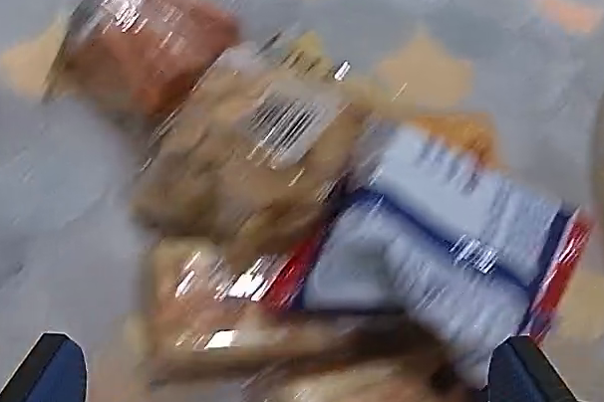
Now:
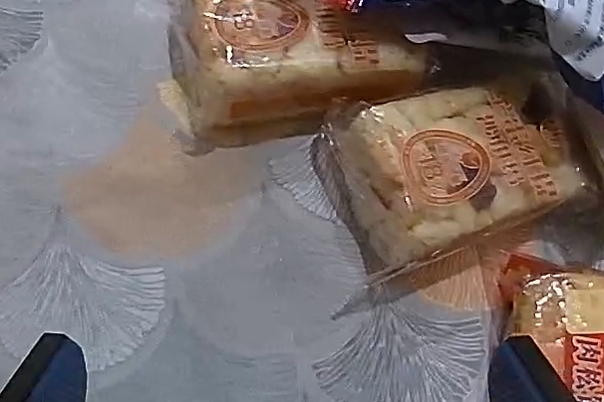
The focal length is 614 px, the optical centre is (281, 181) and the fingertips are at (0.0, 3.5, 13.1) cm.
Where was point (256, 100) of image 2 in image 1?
[200, 364]
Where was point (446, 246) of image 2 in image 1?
out of view
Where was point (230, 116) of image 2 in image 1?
[180, 367]
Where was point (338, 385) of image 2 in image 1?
out of view
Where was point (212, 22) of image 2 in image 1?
[169, 298]
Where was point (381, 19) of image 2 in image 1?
[308, 314]
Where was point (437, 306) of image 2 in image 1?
out of view
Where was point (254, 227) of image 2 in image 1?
out of view
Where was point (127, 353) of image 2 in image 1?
out of view
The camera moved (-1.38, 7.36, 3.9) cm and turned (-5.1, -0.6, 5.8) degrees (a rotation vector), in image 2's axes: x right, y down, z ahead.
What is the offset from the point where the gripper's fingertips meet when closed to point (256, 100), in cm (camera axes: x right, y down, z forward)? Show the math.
Same point in image 1: (200, 364)
Lens distortion: small
Without the rotation = (200, 364) rotated by (5.1, 0.6, -5.8) degrees = (224, 312)
Parallax in y = 312 - 100 = 212 px
Pixels from centre = 312 - 181 = 131 px
Depth = (focal length × move down - pixels from centre × move ahead) / parallax = (614 × 7.36 - 131 × 3.9) / 212 = (4519.04 - 510.9) / 212 = 4008.14 / 212 = 18.9 cm
Right of the camera = (x - centre x) × depth / focal length = (256 - 281) × 18.9 / 614 = -0.8 cm
Down from the camera = (y - centre y) × depth / focal length = (100 - 181) × 18.9 / 614 = -2.5 cm
Offset = (right, down, depth) - fingertips = (-0.8, -2.5, 18.9) - (0.0, 3.5, 13.1) = (-0.8, -6.0, 5.8) cm
Between the fingers? no
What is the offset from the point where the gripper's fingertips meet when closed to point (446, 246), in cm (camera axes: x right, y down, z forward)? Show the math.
Same point in image 1: out of view, so can't triangulate
Depth by eye ≈ 16.8 cm
Right of the camera = (x - centre x) × depth / focal length = (446 - 281) × 16.8 / 614 = 4.5 cm
Down from the camera = (y - centre y) × depth / focal length = (246 - 181) × 16.8 / 614 = 1.8 cm
Offset = (right, down, depth) - fingertips = (4.5, 1.8, 16.8) - (0.0, 3.5, 13.1) = (4.5, -1.7, 3.7) cm
Between the fingers? no
